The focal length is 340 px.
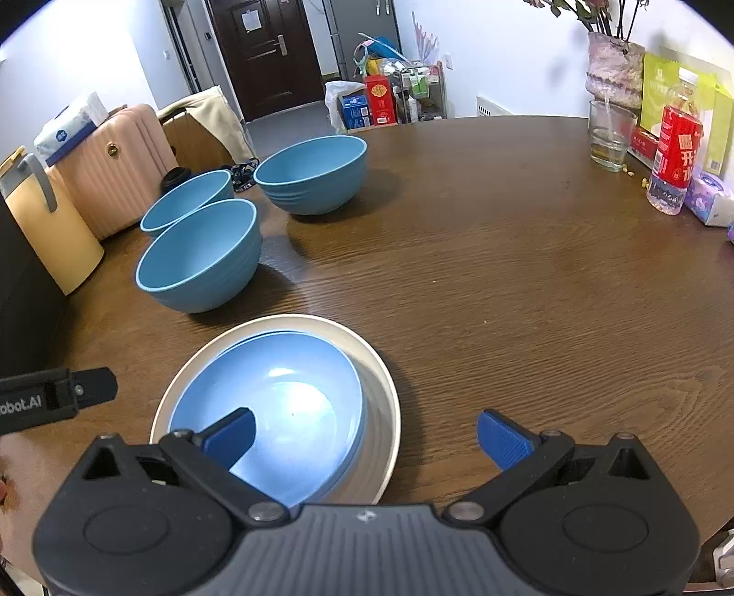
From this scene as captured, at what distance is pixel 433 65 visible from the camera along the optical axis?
1560mm

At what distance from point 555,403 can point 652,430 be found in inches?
3.62

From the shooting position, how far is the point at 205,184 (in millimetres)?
460

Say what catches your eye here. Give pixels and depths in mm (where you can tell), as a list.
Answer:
- larger cream plate (380, 404): 230 mm
- blue plate (285, 404): 250 mm
- vase (613, 68)
- table (528, 275): 307 mm

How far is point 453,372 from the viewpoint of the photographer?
25.8cm

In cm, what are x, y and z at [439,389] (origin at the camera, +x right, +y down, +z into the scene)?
(5.3, 4.4, 25.1)

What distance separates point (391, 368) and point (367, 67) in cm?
275.1

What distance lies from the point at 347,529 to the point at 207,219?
1.359ft

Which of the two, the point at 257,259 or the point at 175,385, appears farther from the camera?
the point at 257,259

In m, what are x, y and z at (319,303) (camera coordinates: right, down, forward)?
(-0.048, -0.027, 0.330)

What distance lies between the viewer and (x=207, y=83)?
2.925 metres

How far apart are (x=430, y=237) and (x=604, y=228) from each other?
227 mm

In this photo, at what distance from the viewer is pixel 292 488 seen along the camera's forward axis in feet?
0.685

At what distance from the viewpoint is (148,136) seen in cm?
48.8

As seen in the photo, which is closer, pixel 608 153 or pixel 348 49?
pixel 608 153

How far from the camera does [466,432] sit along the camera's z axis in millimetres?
226

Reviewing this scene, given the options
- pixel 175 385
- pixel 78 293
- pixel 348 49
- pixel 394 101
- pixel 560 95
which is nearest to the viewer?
pixel 175 385

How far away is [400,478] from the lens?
0.215 meters
